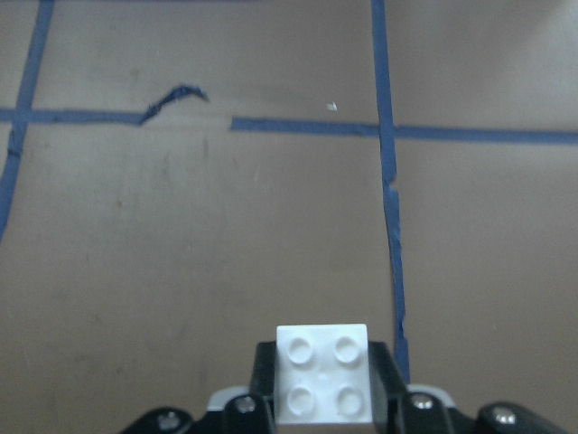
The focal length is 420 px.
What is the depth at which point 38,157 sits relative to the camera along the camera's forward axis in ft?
0.861

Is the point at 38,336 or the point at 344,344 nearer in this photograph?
the point at 344,344

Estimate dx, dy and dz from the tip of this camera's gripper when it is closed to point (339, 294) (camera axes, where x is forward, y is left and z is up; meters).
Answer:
(0.087, -0.016, 0.013)

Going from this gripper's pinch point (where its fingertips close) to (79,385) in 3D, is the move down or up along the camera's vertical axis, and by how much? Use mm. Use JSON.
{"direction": "down", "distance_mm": 33}

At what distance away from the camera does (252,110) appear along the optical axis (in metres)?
0.280

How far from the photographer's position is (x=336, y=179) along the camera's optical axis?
26.8 cm

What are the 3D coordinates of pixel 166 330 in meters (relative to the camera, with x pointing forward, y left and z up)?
(0.235, 0.072, -0.066)

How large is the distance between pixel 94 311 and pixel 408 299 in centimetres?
18.2

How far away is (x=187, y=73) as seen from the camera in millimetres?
286

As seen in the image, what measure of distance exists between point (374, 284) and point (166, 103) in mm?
179

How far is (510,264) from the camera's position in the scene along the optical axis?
0.845 ft

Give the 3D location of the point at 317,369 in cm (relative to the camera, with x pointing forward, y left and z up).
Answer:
(14.1, -0.8, -5.2)

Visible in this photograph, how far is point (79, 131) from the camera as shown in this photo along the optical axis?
269 mm

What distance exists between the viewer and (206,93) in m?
0.283

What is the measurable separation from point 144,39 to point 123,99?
1.97 inches

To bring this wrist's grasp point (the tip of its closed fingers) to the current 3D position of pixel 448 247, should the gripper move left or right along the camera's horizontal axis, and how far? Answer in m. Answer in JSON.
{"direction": "right", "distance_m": 0.085}

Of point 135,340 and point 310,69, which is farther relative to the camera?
point 310,69

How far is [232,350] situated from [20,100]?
0.702 ft

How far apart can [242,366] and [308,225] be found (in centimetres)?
9.0

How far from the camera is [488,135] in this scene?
0.284 metres

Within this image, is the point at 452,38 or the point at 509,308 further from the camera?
the point at 452,38

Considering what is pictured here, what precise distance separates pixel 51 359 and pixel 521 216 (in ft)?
0.959

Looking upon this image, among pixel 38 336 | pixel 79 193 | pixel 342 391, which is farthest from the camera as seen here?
pixel 79 193

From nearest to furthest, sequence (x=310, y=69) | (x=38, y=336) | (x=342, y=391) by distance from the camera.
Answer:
(x=342, y=391) → (x=38, y=336) → (x=310, y=69)

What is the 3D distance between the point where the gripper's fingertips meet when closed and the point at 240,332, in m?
0.088

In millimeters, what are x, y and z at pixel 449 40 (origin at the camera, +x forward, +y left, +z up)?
(306, -114, 128)

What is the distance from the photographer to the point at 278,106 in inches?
11.13
